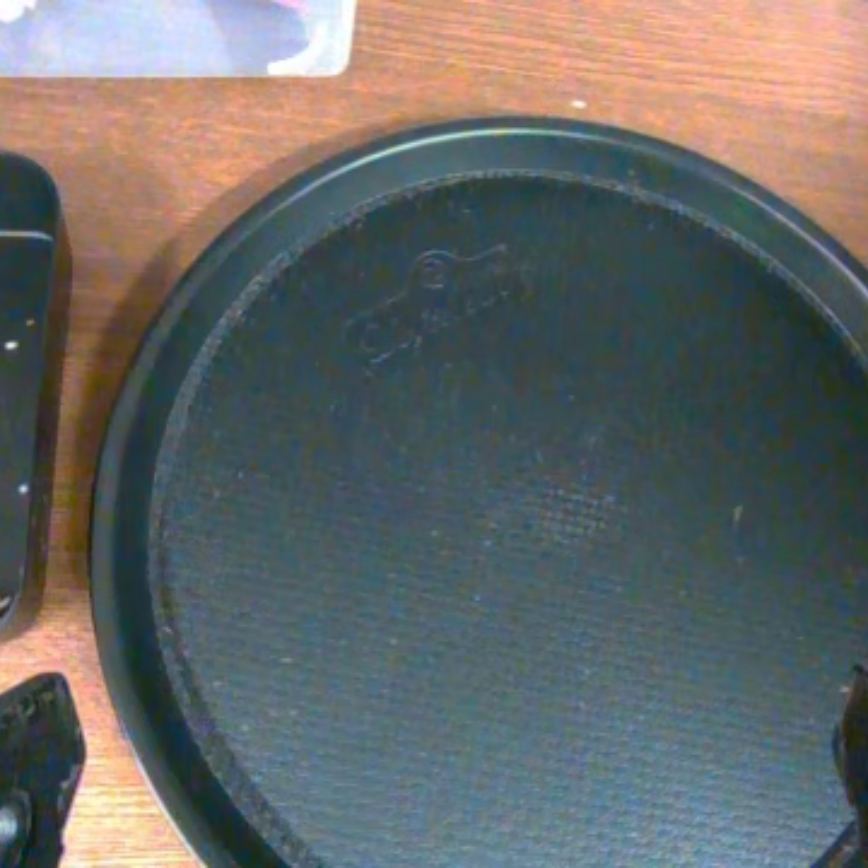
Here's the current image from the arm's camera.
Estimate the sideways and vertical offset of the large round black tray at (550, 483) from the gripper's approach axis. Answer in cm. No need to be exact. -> 4 centimetres to the right, 9 centimetres down
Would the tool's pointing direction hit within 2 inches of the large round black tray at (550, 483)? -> no
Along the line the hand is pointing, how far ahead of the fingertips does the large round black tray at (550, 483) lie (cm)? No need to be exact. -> approx. 21 centimetres
